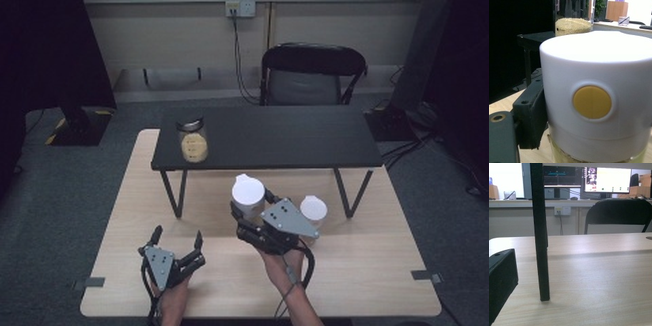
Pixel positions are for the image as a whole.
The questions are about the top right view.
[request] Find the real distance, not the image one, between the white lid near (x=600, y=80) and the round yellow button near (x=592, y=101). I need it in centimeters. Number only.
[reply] 1
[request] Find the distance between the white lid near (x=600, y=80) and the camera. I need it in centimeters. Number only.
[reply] 6
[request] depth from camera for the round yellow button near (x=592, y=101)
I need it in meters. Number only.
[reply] 0.06
